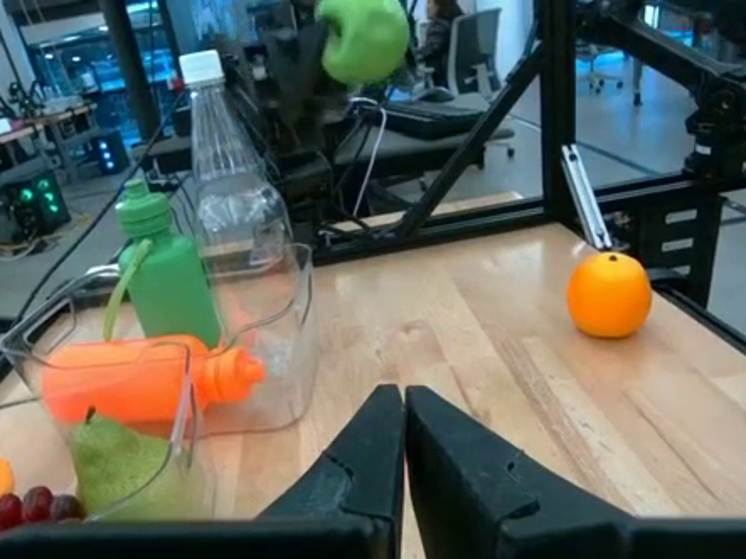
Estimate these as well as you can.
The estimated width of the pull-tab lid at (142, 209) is 4.4 centimetres.
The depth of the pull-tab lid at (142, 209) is 47.2 centimetres.
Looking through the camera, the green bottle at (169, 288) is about 49.1 centimetres away.
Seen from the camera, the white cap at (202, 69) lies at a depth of 41.7 centimetres.
